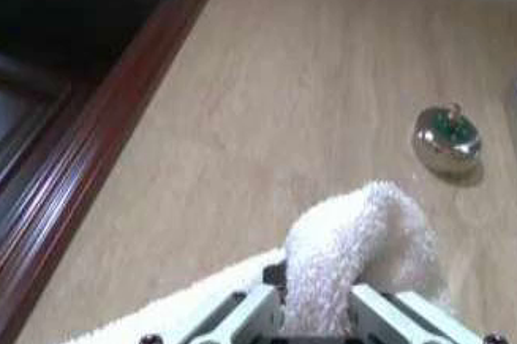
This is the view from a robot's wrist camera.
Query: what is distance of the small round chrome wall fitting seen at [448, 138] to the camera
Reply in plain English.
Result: In this image, the depth of the small round chrome wall fitting seen at [448, 138] is roughly 65.6 cm.
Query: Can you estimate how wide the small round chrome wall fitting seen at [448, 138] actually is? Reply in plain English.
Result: The small round chrome wall fitting seen at [448, 138] is roughly 8.4 cm across.
